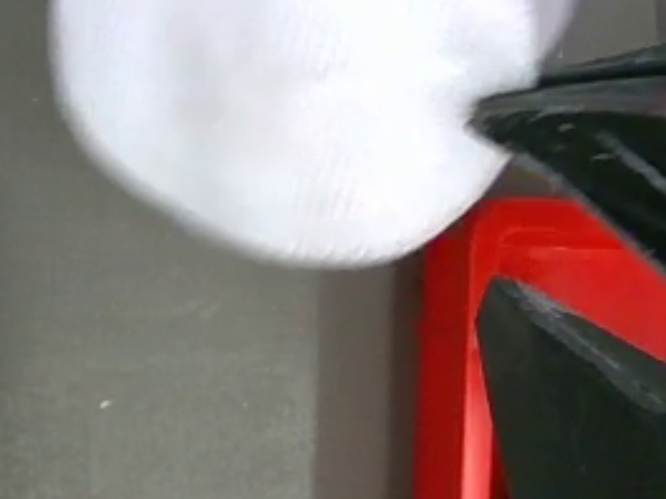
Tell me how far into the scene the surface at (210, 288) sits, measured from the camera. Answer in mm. 443mm.
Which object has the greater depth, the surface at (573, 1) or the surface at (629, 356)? The surface at (573, 1).
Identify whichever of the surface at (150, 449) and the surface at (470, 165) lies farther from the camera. The surface at (150, 449).
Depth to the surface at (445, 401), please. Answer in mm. 428mm.
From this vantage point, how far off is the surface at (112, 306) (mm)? 427mm.
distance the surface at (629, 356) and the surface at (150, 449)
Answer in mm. 348mm.
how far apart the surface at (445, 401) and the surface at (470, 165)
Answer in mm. 156mm.
